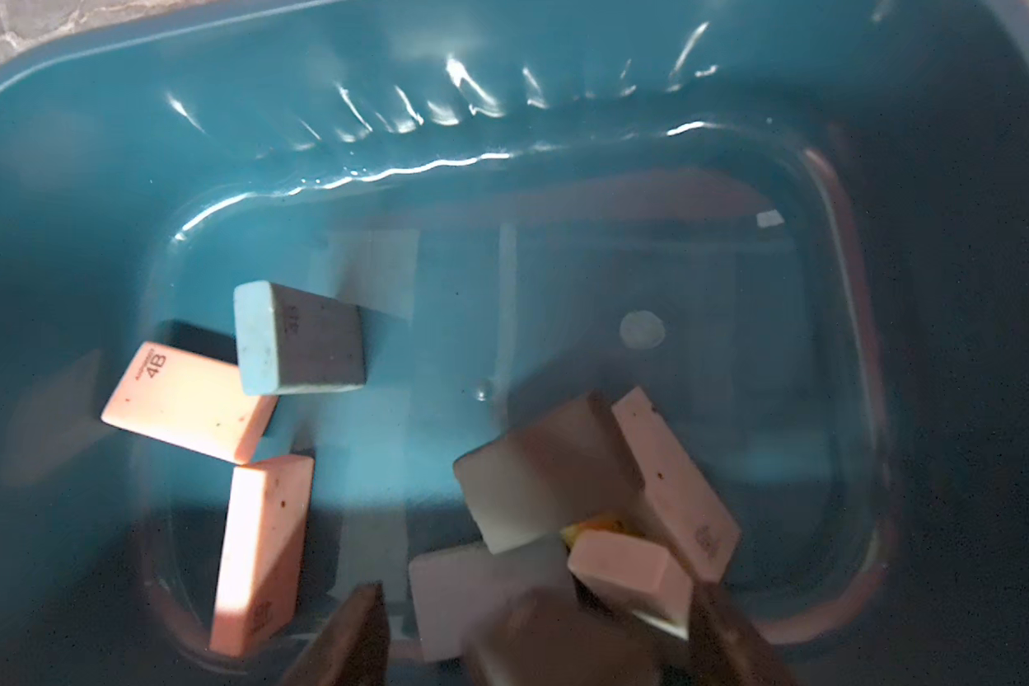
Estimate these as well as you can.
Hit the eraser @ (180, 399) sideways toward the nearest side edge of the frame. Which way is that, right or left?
Left
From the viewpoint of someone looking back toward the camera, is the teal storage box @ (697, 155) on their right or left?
Left
